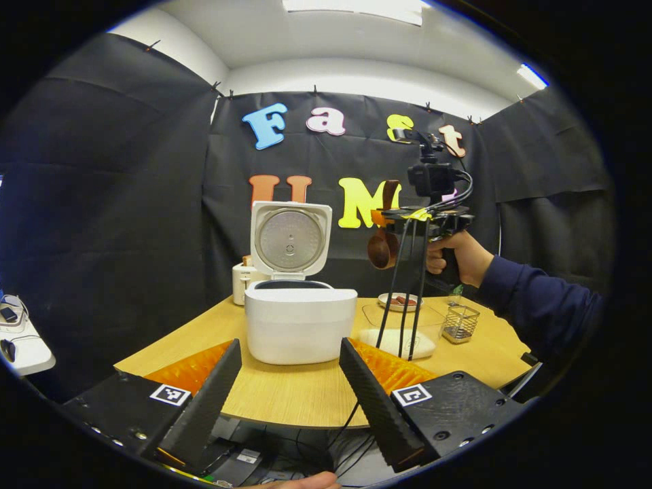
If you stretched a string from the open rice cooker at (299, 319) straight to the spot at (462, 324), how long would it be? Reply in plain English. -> Measured in 3D, the distance from the open rice cooker at (299, 319) to the spot at (462, 324) is 517mm.
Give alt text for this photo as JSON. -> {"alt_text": "Fisheye view of a gripper facing an open white rice cooker on a wooden table, with a hand holding another device and colourful letters on a black backdrop"}
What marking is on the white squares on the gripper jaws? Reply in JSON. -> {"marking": "black and white square fiducial tag"}
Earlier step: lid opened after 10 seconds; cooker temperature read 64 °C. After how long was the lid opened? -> 10 seconds
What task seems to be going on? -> Scooping rice from a cooker
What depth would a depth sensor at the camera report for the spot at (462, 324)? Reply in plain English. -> The spot at (462, 324) is at a depth of 531mm.
